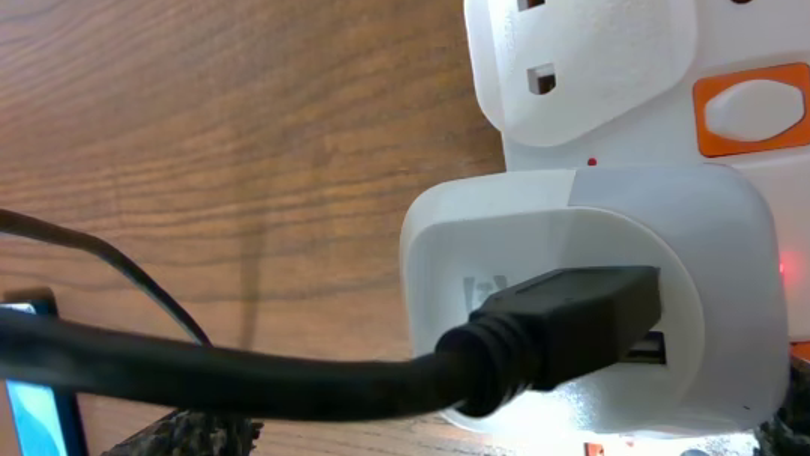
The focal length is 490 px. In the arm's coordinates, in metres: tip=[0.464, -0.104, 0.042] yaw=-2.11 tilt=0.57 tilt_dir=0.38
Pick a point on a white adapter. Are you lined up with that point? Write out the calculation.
White adapter: at (499, 228)
Where the gripper would land: (561, 334)
Gap right in the image ≈ 0.008 m (measured parallel to the ground, though from here the point appears left of the landing spot)
Gap up in the image ≈ 0.037 m
Image right, in the arm's axes = (cos(yaw), sin(yaw)) = (cos(-2.11), sin(-2.11)) = (-0.513, -0.858)
Image up, in the arm's axes = (-sin(yaw), cos(yaw)) = (0.858, -0.513)
Move = gap right · image right + gap up · image up = 0.008 · (-0.513, -0.858) + 0.037 · (0.858, -0.513) = (0.028, -0.026) m
Target = tip + move = (0.464, -0.104) + (0.028, -0.026) = (0.492, -0.130) m
Distance to move = √(0.028² + (-0.026)²) = 0.038 m
Lined up (within 0.02 m)? 0.038 ≥ 0.02, so no
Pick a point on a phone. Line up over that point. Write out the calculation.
Phone: at (45, 408)
Where the gripper would land: (561, 334)
Gap right in the image ≈ -0.321 m
Gap up in the image ≈ -0.092 m
Image right, in the arm's axes = (cos(yaw), sin(yaw)) = (cos(-2.11), sin(-2.11)) = (-0.513, -0.858)
Image up, in the arm's axes = (-sin(yaw), cos(yaw)) = (0.858, -0.513)
Move = gap right · image right + gap up · image up = -0.321 · (-0.513, -0.858) + (-0.092) · (0.858, -0.513) = (0.086, 0.323) m
Target = tip + move = (0.464, -0.104) + (0.086, 0.323) = (0.550, 0.219) m
Distance to move = √(0.086² + 0.323²) = 0.334 m
Lined up to begin with (within 0.02 m)? 0.334 ≥ 0.02, so no
